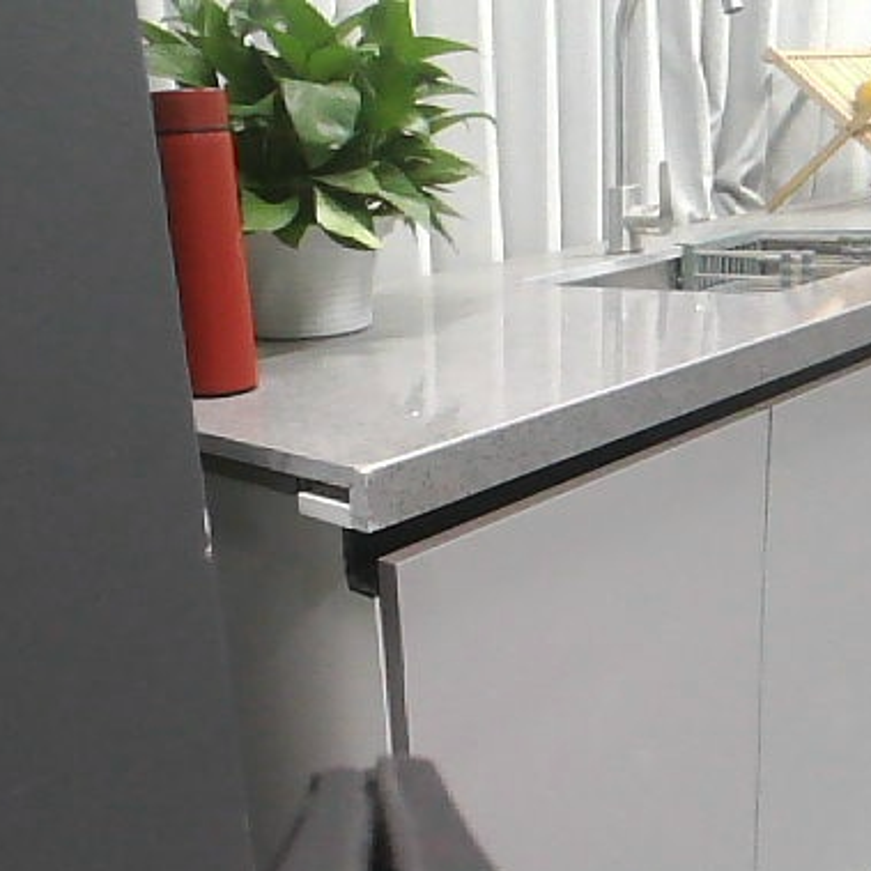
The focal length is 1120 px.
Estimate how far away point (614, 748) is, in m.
0.94
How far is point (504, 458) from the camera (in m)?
0.77
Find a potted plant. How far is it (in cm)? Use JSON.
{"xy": [338, 113], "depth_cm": 99.5}
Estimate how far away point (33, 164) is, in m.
0.48
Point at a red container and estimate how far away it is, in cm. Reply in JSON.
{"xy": [191, 116], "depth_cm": 82.8}
